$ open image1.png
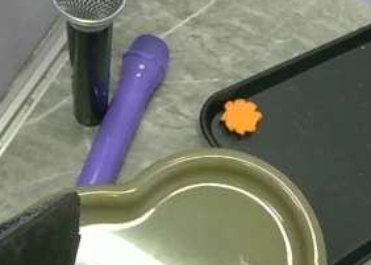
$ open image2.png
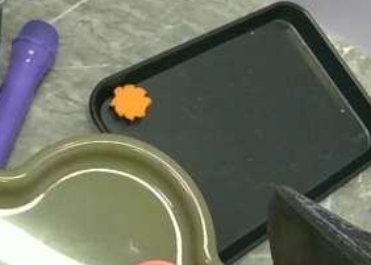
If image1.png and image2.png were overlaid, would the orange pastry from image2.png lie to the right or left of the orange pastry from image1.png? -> Left.
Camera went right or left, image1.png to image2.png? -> Right.
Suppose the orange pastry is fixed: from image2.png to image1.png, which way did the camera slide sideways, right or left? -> Left.
